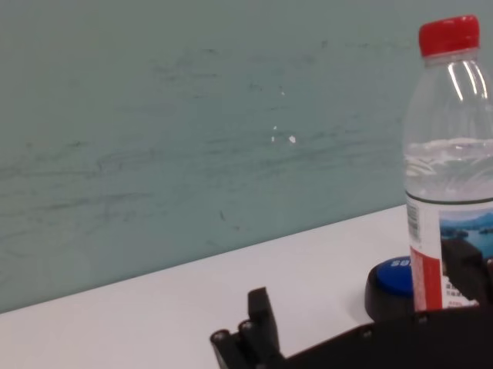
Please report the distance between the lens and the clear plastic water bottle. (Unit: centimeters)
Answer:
Roughly 26.4 cm from the viewpoint.
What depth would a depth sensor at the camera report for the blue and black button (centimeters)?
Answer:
I'd say 36.7 cm.
